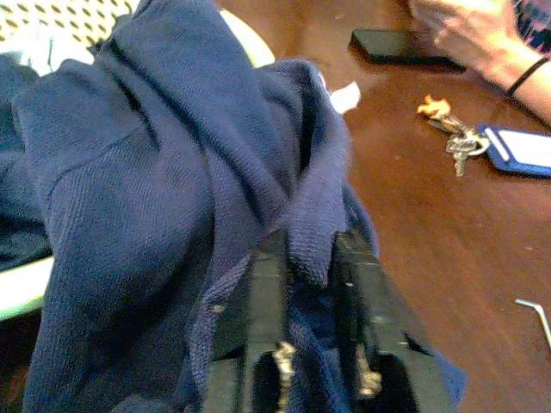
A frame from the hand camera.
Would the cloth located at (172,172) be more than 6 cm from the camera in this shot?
yep
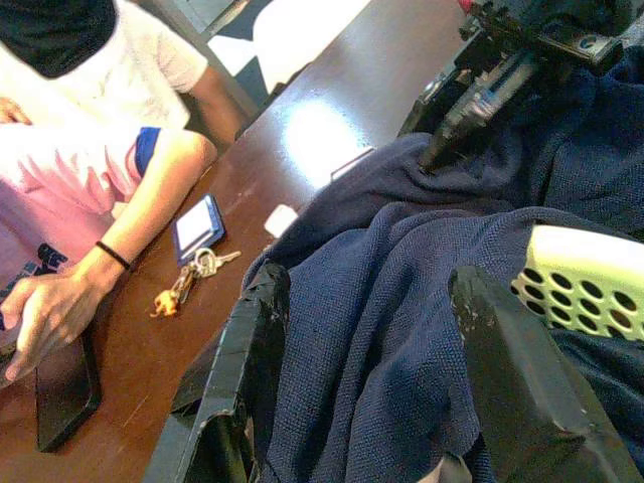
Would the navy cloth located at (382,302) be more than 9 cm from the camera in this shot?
yep
